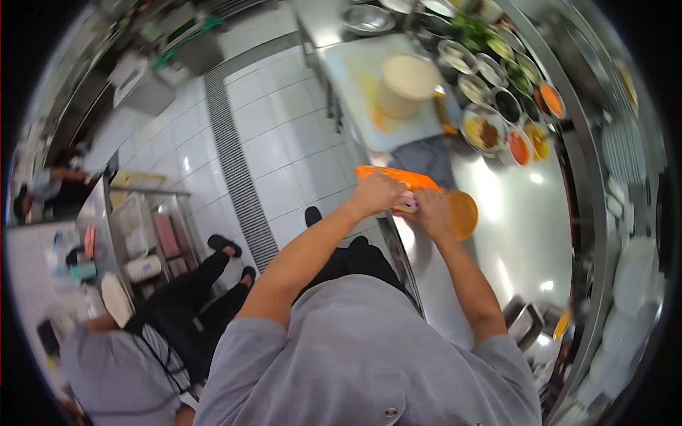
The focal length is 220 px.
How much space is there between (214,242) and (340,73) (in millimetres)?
1386

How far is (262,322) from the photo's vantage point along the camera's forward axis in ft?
0.843

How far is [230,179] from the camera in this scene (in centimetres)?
143.9

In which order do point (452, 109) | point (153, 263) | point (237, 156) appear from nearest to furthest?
point (452, 109)
point (153, 263)
point (237, 156)

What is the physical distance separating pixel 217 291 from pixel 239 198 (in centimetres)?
76.4

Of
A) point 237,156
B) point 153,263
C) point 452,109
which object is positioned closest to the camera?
point 452,109

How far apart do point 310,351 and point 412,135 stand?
581 millimetres

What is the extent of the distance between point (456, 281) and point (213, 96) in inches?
79.14

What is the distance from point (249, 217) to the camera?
1469 mm

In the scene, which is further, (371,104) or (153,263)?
(153,263)

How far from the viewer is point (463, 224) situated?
57.8cm

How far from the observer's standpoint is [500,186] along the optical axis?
4.911 ft

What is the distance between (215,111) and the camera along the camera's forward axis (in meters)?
1.375

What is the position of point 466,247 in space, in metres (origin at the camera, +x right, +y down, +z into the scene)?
(0.399, 0.079, 0.603)

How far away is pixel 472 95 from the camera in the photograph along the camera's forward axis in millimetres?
502

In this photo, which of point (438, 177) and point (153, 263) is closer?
point (438, 177)

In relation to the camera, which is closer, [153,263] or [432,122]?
[432,122]

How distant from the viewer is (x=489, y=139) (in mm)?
488

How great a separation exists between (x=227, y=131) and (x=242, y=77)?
0.460 meters

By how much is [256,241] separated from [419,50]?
4.823 feet

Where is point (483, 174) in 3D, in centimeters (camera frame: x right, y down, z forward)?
(119.2, -40.4, 149.9)

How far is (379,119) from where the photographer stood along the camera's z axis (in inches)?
21.81

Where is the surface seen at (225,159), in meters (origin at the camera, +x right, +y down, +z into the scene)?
(-0.865, -0.479, 1.430)
